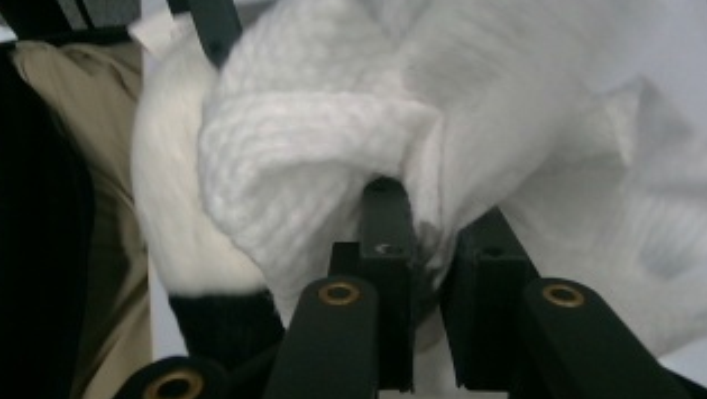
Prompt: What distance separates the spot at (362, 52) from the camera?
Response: 9.1 cm

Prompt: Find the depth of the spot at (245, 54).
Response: 9.0 cm

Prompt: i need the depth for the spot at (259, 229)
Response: 9.4 cm

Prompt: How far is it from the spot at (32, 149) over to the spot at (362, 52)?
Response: 32.1 cm

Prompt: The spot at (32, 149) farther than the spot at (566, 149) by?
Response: 23.6 cm

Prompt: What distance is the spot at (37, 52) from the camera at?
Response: 37.6 cm

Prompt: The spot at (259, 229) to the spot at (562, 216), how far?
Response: 6.3 cm

